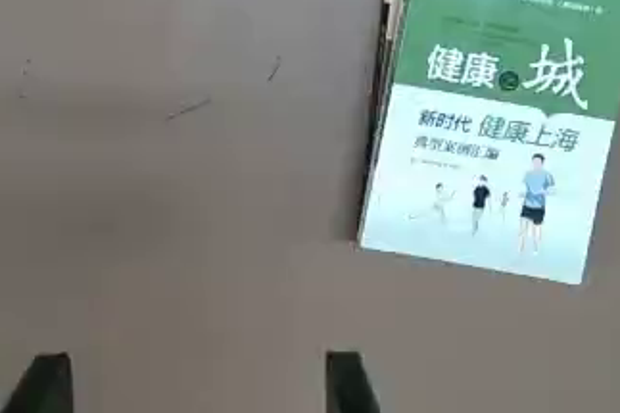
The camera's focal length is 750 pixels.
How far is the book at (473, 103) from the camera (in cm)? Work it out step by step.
Real size ≈ 17.6 cm
Opposite edges: (384, 87), (613, 128)
Apparent size = sqrt((613 - 384)^2 + (128 - 87)^2) = 233 px
Depth = focal length * real size / apparent size = 750 * 17.6 / 233 = 56.7 cm
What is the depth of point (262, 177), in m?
0.598
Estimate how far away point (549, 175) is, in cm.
56.0
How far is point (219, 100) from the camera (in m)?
0.590
